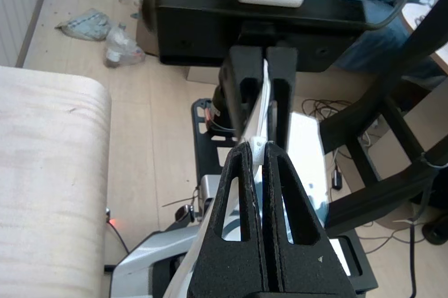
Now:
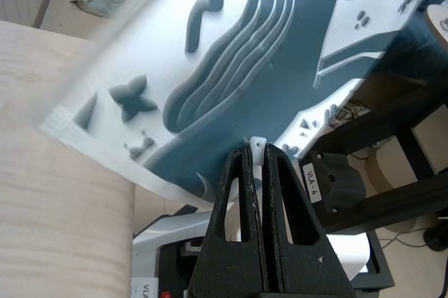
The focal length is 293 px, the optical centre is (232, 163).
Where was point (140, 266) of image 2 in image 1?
[133, 284]
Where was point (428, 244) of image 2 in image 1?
[427, 239]
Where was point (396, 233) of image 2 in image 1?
[393, 230]
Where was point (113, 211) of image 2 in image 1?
[80, 238]
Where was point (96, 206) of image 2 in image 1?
[63, 235]
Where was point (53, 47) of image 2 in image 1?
[20, 83]
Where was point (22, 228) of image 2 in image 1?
out of view
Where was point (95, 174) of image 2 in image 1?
[61, 204]
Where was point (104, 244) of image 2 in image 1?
[70, 271]
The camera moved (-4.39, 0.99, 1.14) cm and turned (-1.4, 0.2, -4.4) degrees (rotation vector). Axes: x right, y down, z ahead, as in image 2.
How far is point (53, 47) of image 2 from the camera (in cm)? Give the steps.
Same point in image 1: (20, 83)
Lens distortion: small
With the camera's turn undone = (20, 83) rotated by (1.4, -0.2, 4.4) degrees = (24, 59)
Disparity in x = 24 - 53 = -29 px
Pixels from centre = 24 - 232 = -208 px
Depth = (focal length * move right - pixels from centre * move ahead) / disparity = (293 * (-4.39) - (-208) * 1.14) / (-29) = (-1286.27 - (-237.12)) / (-29) = -1049.15 / (-29) = 36.2 cm
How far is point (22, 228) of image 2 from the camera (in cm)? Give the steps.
Same point in image 1: out of view, so can't triangulate
Estimated depth ≈ 23.9 cm
